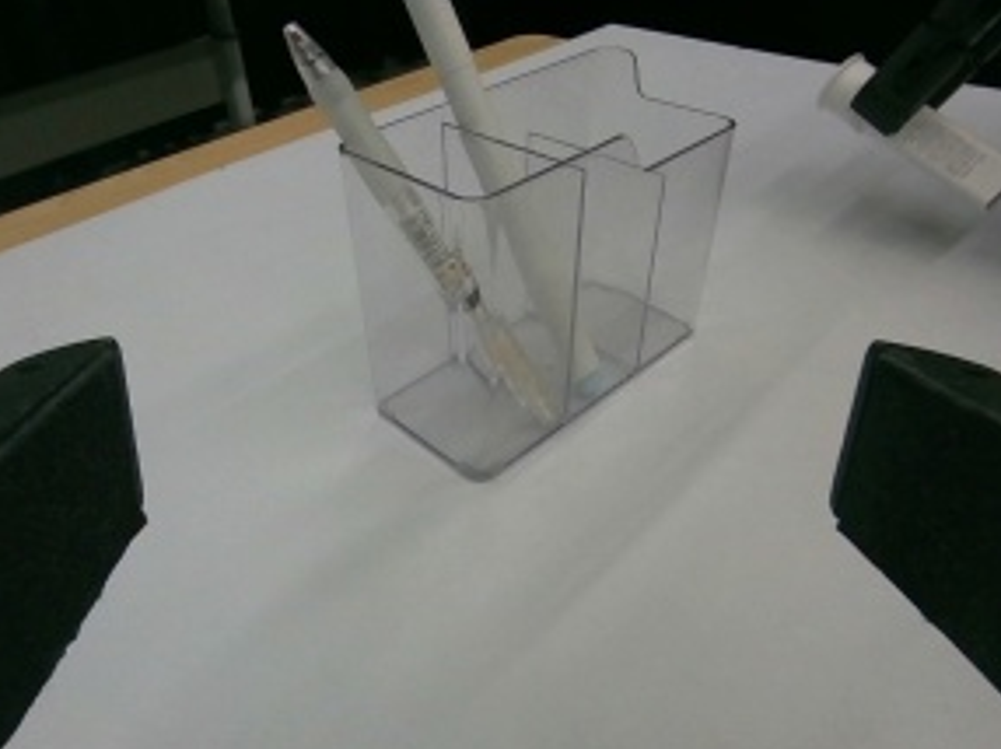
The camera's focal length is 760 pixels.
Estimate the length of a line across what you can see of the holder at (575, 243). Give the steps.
True size ≈ 13.3 cm
Edge pixels: (365, 328), (720, 197)
Size in the image = √((720 - 365)² + (328 - 197)²) = 378 px
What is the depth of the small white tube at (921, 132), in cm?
31.2
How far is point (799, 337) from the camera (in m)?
0.303
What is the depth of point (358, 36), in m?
2.604
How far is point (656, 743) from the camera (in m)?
0.182
